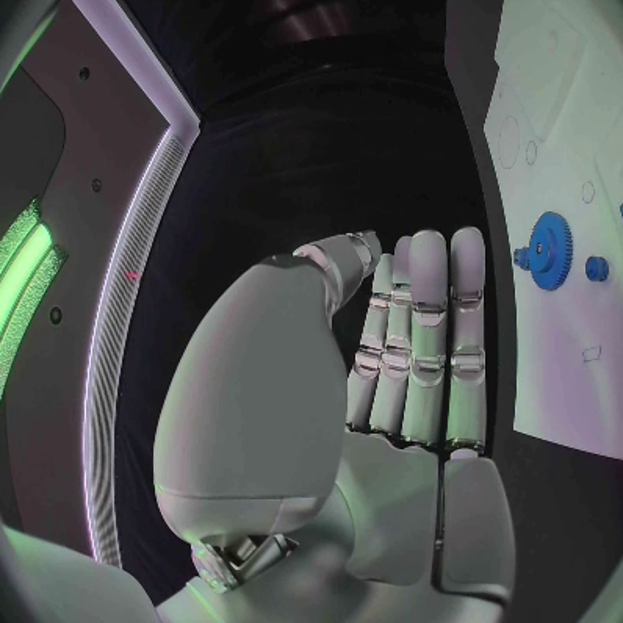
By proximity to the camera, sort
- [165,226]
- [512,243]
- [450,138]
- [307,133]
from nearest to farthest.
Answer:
[512,243]
[450,138]
[307,133]
[165,226]

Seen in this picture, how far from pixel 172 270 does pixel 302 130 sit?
1.033 metres

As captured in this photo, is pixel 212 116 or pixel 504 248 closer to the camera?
pixel 504 248

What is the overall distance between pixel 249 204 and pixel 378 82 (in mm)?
904

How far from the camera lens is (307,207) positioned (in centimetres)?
87.8

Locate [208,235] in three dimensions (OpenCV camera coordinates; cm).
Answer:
(-58.6, -34.2, 110.8)

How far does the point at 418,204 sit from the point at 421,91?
1.988 ft

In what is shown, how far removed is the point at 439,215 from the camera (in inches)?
25.77

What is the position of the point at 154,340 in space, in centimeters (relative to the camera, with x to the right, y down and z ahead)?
(-101.4, 15.1, 116.1)

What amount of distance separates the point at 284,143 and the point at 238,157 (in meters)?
0.341

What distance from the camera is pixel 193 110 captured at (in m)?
1.520

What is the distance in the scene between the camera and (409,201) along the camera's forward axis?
0.709 meters

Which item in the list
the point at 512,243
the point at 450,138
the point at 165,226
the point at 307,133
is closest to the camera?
the point at 512,243

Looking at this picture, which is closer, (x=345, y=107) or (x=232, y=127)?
(x=345, y=107)

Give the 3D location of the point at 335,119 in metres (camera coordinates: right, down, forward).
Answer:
(0.114, -0.797, 0.929)

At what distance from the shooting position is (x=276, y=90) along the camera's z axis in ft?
3.942

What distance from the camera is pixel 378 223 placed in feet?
2.437

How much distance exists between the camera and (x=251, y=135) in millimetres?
1176

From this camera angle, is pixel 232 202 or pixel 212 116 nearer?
pixel 232 202

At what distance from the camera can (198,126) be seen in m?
1.612

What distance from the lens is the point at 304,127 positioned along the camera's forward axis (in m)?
1.001

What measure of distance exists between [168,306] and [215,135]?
1.133m

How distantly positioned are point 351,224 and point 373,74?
86.2 cm
